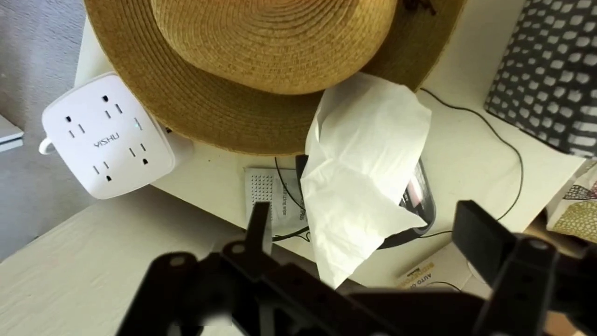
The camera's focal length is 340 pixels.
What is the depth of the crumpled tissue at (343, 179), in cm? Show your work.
Real size ~ 7.5 cm
Edge pixels: (301, 178), (407, 183)
Size in the image = sqrt((407 - 301)**2 + (183 - 178)**2) = 106 px
Depth = focal length * real size / size in the image = 340 * 7.5 / 106 = 24.1 cm
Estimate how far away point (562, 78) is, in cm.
19.2
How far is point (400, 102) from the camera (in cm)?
22.1
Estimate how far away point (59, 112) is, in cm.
30.3
